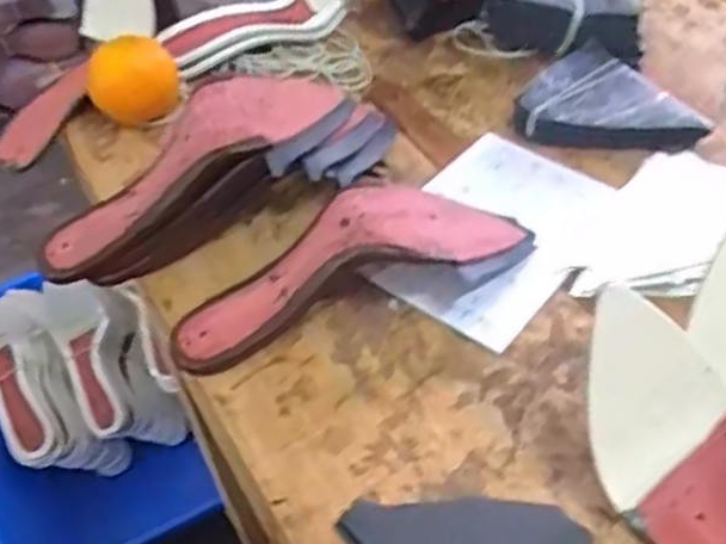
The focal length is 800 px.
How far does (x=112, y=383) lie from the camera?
123.4cm

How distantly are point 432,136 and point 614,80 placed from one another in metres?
0.156

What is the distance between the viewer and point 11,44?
6.495ft

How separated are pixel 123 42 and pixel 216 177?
7.24 inches

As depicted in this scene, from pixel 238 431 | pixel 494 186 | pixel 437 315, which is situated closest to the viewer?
pixel 238 431

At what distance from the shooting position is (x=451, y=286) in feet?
1.756

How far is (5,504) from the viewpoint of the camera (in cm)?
110.6

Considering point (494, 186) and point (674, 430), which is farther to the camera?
point (494, 186)

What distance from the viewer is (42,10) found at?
1982 millimetres

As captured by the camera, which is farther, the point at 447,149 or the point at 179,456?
the point at 179,456

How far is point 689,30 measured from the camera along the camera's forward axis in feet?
2.418

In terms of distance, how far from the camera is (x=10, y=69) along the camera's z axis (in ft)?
6.588

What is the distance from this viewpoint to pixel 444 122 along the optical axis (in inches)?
26.18

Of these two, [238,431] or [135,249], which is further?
[135,249]

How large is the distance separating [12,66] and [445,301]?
1.803m

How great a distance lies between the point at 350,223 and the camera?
0.509 m

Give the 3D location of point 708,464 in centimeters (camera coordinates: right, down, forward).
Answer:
(18.3, 10.2, 41.3)

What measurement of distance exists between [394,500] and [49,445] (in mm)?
845

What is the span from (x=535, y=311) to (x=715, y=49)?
1.208 ft

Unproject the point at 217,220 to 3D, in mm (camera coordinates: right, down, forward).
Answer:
(-103, -37, 576)

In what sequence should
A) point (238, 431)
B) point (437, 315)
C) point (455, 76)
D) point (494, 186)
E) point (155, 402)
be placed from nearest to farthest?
point (238, 431) < point (437, 315) < point (494, 186) < point (455, 76) < point (155, 402)

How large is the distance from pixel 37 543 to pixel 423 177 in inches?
31.30

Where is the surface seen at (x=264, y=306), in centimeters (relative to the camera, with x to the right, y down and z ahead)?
(-6.3, 2.2, 51.3)
